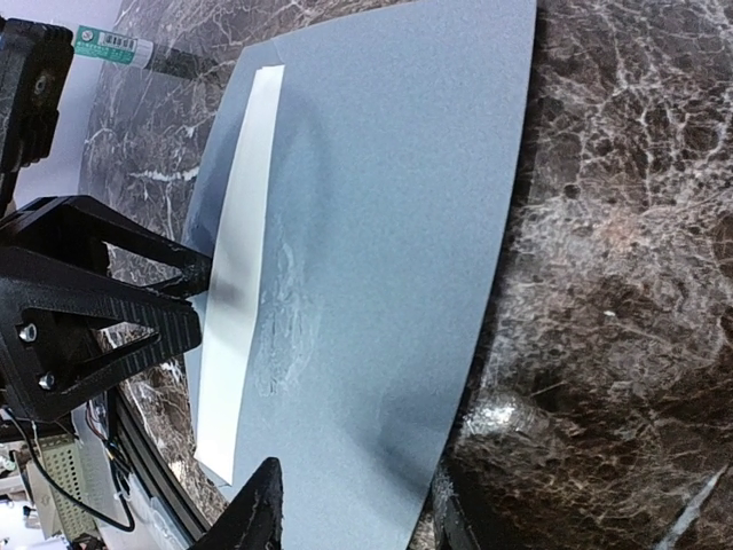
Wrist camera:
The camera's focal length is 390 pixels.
Distance of the envelope at (389, 206) from the lens in inches? Roughly is fine. Number only.
4

What's the camera depth reading for the surface at (581, 528) in inches? Roughly is fine. Number only.
3

What's the range from the camera to the surface at (603, 321) in inches? Roughly is fine. Number only.
3

The surface at (505, 441) — depth in inches? Roughly is fine. Number only.
3

What's the range from the camera to the surface at (357, 352) in inches? Roughly is fine. Number only.
5

How far is the surface at (439, 457) from me, looking through this camera in inches? Roughly is fine. Number only.
4

Between the surface at (630, 64) and the surface at (189, 340), what's closest to the camera?
surface at (630, 64)

I'd like to know the distance between the envelope at (389, 206) and the surface at (581, 528). Measure in inches. Roughly is fine. Number only.
4

